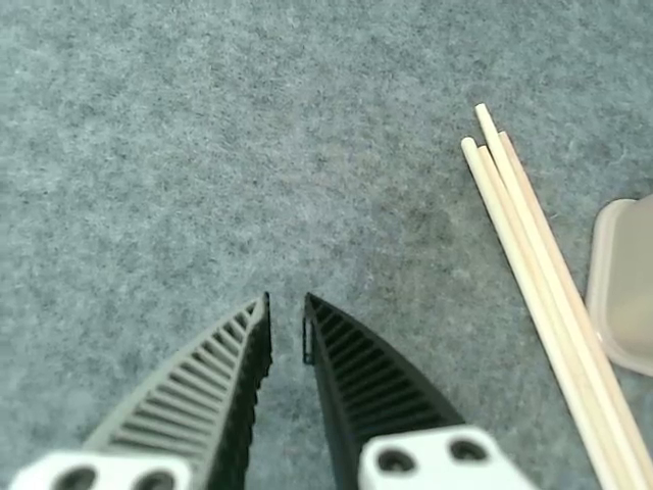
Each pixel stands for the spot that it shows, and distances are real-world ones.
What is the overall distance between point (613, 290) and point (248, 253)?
0.441 feet

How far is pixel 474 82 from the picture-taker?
0.633 feet

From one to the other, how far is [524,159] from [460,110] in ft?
0.107

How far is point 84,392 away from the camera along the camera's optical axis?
0.136m

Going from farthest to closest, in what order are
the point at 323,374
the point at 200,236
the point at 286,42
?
the point at 286,42
the point at 200,236
the point at 323,374

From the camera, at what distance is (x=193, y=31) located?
0.177 meters

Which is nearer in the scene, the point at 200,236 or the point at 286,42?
the point at 200,236

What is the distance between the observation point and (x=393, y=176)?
17.4cm

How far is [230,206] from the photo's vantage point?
16.0 centimetres

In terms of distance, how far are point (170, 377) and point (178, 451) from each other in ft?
0.068

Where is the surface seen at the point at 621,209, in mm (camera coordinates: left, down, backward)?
(-118, -15, -184)

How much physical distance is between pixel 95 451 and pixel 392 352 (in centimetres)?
6.0

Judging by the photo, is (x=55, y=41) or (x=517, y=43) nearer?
(x=55, y=41)

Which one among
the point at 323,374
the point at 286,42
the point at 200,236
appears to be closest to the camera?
the point at 323,374

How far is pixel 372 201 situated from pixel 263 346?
7.4 cm

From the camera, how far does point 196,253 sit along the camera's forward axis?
153 millimetres

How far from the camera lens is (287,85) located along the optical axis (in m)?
0.177

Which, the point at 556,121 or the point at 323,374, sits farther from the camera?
the point at 556,121

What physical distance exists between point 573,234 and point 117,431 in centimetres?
17.0

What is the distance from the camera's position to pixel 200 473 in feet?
0.241

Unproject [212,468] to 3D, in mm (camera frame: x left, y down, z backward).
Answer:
(18, 36, -76)

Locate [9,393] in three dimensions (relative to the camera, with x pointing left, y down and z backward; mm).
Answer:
(91, 42, -132)

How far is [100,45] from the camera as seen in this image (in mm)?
169
